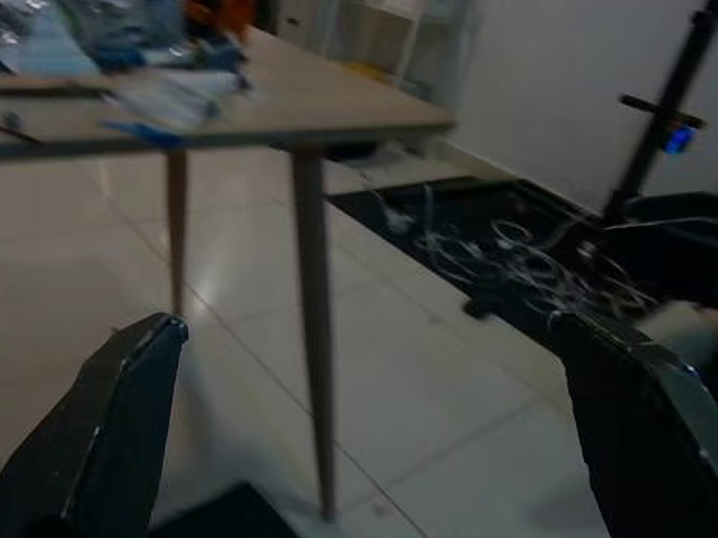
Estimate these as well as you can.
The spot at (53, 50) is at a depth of 62cm.
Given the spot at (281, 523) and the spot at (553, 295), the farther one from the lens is the spot at (553, 295).
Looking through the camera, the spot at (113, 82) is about 62cm away.
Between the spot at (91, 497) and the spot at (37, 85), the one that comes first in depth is the spot at (91, 497).
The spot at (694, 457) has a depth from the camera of 8cm.
